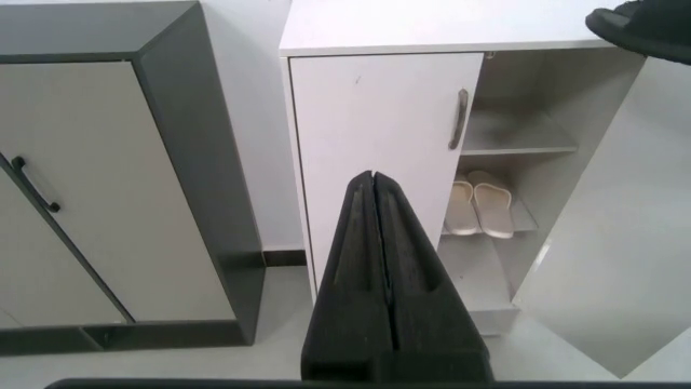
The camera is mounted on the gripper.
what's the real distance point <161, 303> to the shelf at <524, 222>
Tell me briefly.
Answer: The distance is about 79.2 centimeters.
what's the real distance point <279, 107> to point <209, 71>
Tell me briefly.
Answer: The distance is about 15.6 centimeters.
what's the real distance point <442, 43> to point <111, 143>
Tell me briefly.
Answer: The distance is about 48.1 centimeters.
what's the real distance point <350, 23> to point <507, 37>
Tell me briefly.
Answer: The distance is about 22.6 centimeters.
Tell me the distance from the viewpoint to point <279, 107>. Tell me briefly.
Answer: Roughly 76.0 centimeters.
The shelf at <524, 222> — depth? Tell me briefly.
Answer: Somewhere near 73.2 centimeters.
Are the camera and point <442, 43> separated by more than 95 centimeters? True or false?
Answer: False
